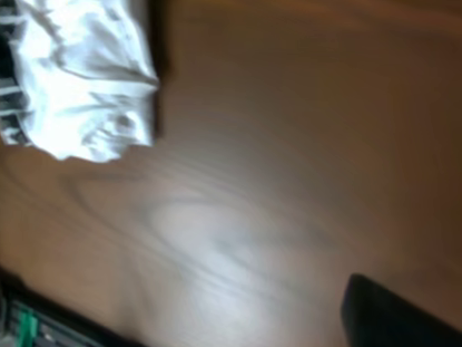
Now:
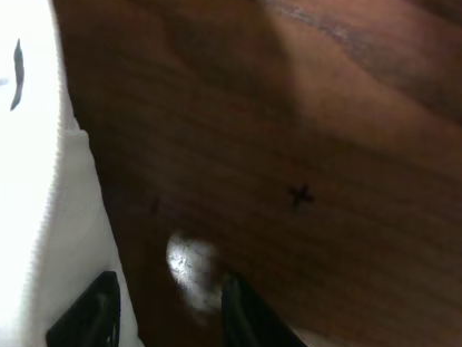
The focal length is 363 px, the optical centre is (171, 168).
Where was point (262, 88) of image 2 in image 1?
out of view
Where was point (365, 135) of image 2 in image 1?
out of view
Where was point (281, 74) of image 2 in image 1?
out of view
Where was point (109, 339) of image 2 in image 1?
on the gripper
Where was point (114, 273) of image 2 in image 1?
on the gripper
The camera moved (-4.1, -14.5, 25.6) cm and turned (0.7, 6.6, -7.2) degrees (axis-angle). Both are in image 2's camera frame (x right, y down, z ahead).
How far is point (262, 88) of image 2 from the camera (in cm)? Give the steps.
Match in image 1: out of view, so can't triangulate
Estimated depth ≈ 8.9 cm
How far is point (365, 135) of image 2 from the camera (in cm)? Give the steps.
Match in image 1: out of view, so can't triangulate
Estimated depth ≈ 8.3 cm
